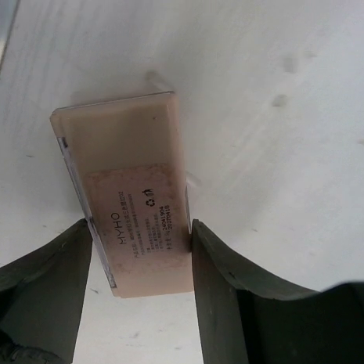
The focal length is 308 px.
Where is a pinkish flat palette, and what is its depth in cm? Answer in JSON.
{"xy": [124, 157], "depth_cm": 12.3}
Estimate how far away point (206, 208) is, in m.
0.159
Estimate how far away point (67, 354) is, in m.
0.102
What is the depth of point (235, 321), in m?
0.066
